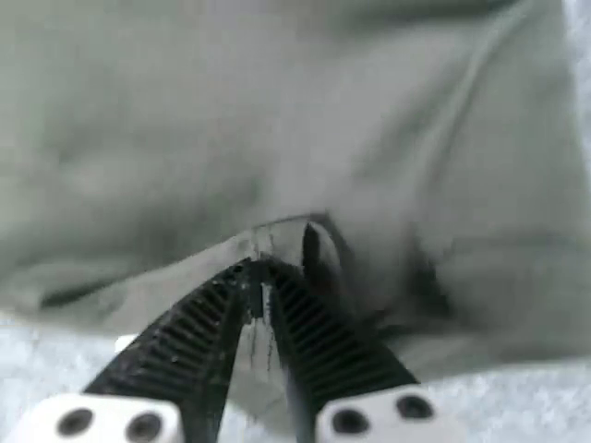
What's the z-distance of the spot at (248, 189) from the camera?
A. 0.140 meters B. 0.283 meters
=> A
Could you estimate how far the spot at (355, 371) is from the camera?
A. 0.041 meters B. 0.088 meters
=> B
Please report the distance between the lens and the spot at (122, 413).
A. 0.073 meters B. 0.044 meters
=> A
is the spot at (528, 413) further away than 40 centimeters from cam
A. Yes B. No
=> B
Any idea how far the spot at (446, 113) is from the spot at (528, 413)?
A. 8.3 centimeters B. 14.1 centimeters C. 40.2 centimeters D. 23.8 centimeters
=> B
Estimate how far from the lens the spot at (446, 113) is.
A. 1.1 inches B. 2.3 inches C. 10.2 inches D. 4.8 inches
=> D
